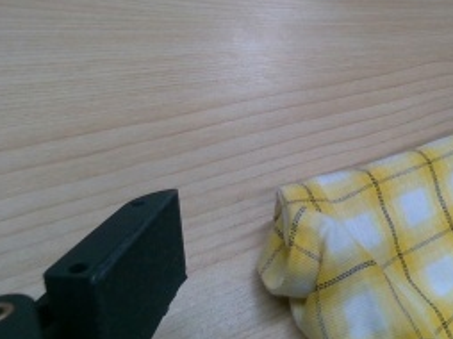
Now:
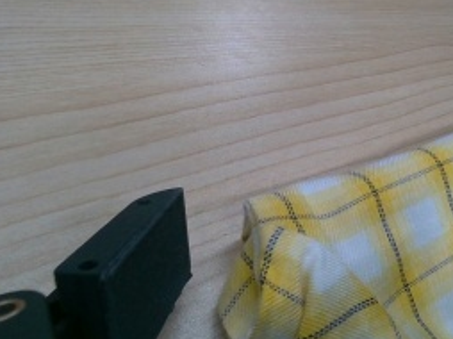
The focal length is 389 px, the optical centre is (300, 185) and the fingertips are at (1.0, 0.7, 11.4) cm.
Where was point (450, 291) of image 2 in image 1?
[436, 261]
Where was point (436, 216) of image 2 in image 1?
[425, 202]
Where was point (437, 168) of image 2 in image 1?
[427, 165]
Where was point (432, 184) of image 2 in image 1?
[422, 177]
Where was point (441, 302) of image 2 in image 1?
[428, 268]
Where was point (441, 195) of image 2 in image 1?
[430, 186]
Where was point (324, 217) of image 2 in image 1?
[336, 201]
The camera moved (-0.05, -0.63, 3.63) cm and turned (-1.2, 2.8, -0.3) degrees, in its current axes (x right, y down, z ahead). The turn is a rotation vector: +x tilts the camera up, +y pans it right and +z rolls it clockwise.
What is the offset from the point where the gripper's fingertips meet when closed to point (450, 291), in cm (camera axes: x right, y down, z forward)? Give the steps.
In image 1: (436, 261)
Lens distortion: small
Corrected for the turn = (436, 261) rotated by (1.2, -2.8, 0.3) degrees = (414, 252)
Shift in y = 252 - 291 = -39 px
Pixels from centre = 252 - 185 = 67 px
Depth = (focal length * move down - pixels from centre * move ahead) / shift = (389 * (-0.63) - 67 * 3.63) / (-39) = (-245.07 - 243.21) / (-39) = -488.28 / (-39) = 12.5 cm
Right of the camera = (x - centre x) * depth / focal length = (450 - 300) * 12.5 / 389 = 4.8 cm
Down from the camera = (y - centre y) * depth / focal length = (291 - 185) * 12.5 / 389 = 3.4 cm
From the fingertips = (right, down, depth) - fingertips = (4.8, 3.4, 12.5) - (1.0, 0.7, 11.4) = (3.8, 2.7, 1.1) cm
Is that point where the fingertips would close? no
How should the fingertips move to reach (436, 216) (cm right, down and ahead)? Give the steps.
In image 1: (425, 202)
Lens distortion: small
Corrected for the turn = (425, 202) rotated by (1.2, -2.8, 0.3) degrees = (404, 194)
Shift in x = 404 - 436 = -32 px
Pixels from centre = 404 - 300 = 104 px
Depth = (focal length * move right - pixels from centre * move ahead) / shift = (389 * (-0.05) - 104 * 3.63) / (-32) = (-19.45 - 377.52) / (-32) = -396.97 / (-32) = 12.4 cm
Right of the camera = (x - centre x) * depth / focal length = (436 - 300) * 12.4 / 389 = 4.3 cm
Down from the camera = (y - centre y) * depth / focal length = (216 - 185) * 12.4 / 389 = 1.0 cm
From the fingertips = (right, down, depth) - fingertips = (4.3, 1.0, 12.4) - (1.0, 0.7, 11.4) = (3.3, 0.3, 1.0) cm
Is that point where the fingertips would close? maybe
